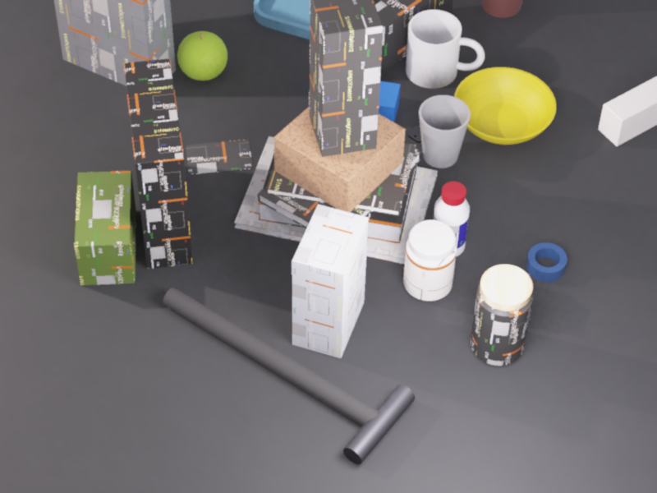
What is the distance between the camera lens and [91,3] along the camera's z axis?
2167 mm

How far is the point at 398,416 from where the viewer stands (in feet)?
6.208

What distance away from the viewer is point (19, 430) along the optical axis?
1891 millimetres

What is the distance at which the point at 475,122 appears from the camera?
221.7cm

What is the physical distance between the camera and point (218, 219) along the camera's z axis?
210.3 centimetres

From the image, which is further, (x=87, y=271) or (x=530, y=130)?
(x=530, y=130)

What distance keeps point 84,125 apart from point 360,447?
0.650 metres

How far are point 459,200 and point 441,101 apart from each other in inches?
7.99

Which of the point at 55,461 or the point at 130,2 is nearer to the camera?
the point at 55,461

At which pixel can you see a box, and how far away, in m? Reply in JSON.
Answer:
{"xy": [328, 280], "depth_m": 1.855}

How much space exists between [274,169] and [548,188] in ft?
1.218

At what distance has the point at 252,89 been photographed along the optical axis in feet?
7.406

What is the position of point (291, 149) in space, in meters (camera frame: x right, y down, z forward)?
(-0.047, -0.122, 2.013)

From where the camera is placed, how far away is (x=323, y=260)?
1.849 meters

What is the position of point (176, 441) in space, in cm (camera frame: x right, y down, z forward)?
(-17.7, 22.8, 188.4)

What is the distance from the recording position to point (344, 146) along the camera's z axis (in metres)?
1.993

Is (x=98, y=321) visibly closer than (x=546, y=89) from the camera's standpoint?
Yes

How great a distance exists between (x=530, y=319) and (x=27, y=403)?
625 millimetres

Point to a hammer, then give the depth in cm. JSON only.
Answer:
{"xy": [301, 376], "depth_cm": 191.7}
